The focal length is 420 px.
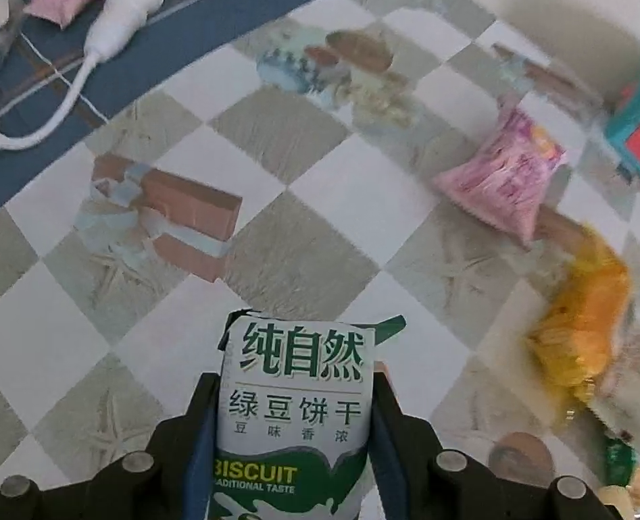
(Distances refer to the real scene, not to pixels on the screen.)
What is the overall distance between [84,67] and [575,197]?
1.185 feet

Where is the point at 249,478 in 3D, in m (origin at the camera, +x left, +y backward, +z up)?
(0.017, -0.090, -0.053)

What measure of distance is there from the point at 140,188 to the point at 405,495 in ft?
0.655

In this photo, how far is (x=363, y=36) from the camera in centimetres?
29.3

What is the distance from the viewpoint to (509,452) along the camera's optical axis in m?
0.187

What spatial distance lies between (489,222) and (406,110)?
9.9 cm

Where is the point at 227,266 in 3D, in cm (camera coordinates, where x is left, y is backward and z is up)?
(4.5, -20.1, -0.3)

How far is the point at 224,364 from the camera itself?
0.331 ft

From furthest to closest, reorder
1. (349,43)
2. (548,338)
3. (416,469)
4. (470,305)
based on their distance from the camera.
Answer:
(349,43) > (470,305) > (548,338) > (416,469)

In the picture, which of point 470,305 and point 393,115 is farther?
point 393,115

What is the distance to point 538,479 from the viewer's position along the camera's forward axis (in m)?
0.183

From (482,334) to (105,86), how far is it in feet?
0.922

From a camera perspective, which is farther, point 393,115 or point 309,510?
point 393,115

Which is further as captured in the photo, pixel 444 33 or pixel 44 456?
pixel 444 33

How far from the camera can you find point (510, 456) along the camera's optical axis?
0.186 m

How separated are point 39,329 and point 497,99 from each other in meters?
0.347

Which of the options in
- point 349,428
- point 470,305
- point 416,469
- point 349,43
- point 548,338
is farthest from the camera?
point 349,43

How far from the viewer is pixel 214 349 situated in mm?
184

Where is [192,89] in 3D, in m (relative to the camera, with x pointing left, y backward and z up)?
(0.080, -0.243, 0.111)

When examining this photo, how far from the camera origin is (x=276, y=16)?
0.945ft

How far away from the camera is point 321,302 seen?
0.663ft

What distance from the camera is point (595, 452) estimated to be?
19.3 cm

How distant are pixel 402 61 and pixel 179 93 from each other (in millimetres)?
166
